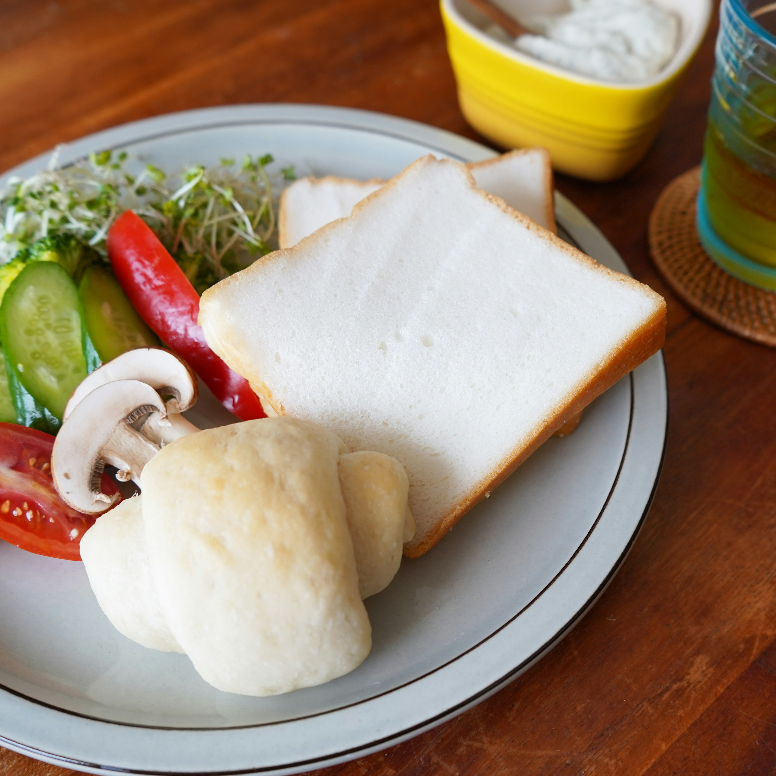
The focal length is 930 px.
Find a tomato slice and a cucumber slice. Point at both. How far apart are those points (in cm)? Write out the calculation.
Tomato slice: at (17, 489), depth ~ 23.5 cm
Cucumber slice: at (44, 334), depth ~ 26.0 cm
Gap across the image ~ 4.2 cm
Depth gap = 26.0 - 23.5 = 2.5 cm
Distance = sqrt(gap across the image**2 + depth gap**2) = sqrt(4.2**2 + 2.5**2) = 4.9 cm
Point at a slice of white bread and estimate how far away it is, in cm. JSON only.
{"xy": [434, 335], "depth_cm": 25.2}
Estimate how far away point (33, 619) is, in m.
0.232
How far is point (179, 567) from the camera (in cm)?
19.8
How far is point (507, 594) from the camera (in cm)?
22.8
